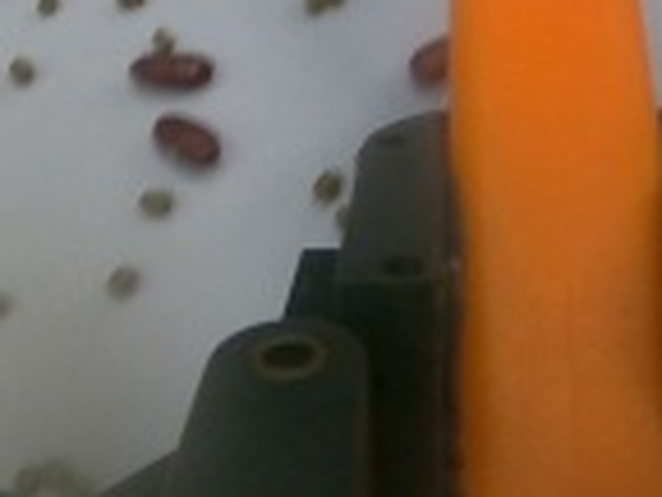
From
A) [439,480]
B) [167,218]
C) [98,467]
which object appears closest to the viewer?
[439,480]

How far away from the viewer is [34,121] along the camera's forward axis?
0.650 feet

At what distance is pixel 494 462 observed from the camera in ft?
0.26

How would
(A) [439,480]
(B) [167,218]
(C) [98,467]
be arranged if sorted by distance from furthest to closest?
(B) [167,218] → (C) [98,467] → (A) [439,480]

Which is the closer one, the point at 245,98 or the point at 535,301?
the point at 535,301

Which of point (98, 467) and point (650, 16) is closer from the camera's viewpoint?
point (98, 467)

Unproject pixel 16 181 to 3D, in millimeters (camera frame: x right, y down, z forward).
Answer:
(-57, -13, 192)

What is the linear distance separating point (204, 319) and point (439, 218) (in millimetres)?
97

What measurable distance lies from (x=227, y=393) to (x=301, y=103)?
0.436 ft

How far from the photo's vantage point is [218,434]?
0.215 ft

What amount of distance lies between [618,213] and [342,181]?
4.14 inches

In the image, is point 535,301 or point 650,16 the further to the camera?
point 650,16

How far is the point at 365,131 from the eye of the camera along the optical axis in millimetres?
193

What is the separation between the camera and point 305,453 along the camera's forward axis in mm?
63

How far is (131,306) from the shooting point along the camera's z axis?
0.583ft

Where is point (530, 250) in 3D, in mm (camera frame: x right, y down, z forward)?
(17, 0, 85)

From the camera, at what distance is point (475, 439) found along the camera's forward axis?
8.2cm

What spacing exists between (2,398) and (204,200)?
0.152 ft

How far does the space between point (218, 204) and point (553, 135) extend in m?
0.11

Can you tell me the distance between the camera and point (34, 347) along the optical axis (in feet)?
0.57

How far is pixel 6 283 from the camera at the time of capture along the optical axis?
181 millimetres

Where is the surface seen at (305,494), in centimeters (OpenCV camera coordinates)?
(-0.1, 1.4, 6.0)
